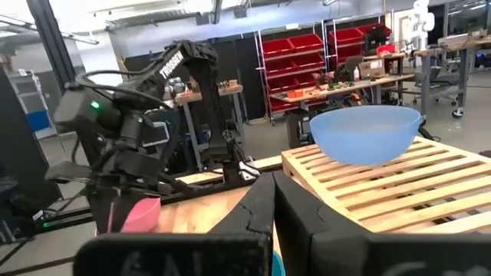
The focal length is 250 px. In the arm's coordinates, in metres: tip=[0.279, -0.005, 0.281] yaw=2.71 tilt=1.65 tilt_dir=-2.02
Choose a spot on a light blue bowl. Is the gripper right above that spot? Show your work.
Light blue bowl: pixel (364, 135)
Where the gripper would land: below the picture
Offset right in the picture ≈ 0.145 m
Offset up in the picture ≈ 0.235 m
Picture right, in the arm's axes = (cos(yaw), sin(yaw)) = (cos(2.71), sin(2.71)) = (-0.908, 0.418)
Picture up, in the arm's axes = (-sin(yaw), cos(yaw)) = (-0.418, -0.908)
Move = offset right × picture right + offset up × picture up = 0.145 × (-0.908, 0.418) + 0.235 × (-0.418, -0.908) = (-0.230, -0.153) m
Goal = tip + move = (0.279, -0.005) + (-0.230, -0.153) = (0.049, -0.158) m
Distance to move = √((-0.230)² + (-0.153)²) = 0.276 m
Lined up (within 0.02 m)? 0.276 ≥ 0.02, so no
